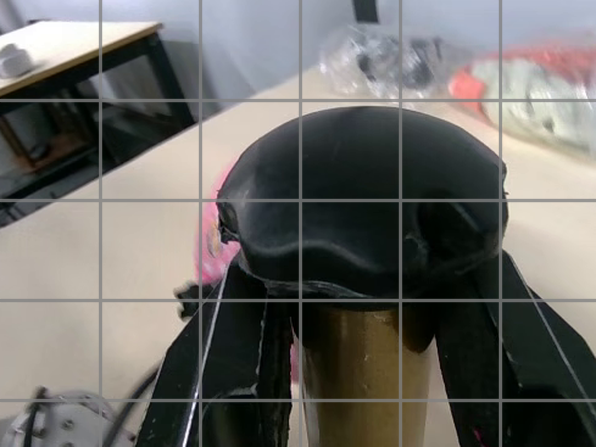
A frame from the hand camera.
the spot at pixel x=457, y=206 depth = 6.3 cm
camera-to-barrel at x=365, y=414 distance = 9.1 cm
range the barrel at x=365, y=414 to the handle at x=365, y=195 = 4.9 cm
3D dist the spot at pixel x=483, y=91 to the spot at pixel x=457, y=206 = 55.2 cm
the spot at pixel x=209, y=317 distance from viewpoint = 6.6 cm
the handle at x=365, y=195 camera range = 6.2 cm
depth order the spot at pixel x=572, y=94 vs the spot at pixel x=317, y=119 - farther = the spot at pixel x=572, y=94
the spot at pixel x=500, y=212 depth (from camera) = 6.6 cm
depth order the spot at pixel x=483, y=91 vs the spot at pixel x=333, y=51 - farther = the spot at pixel x=333, y=51
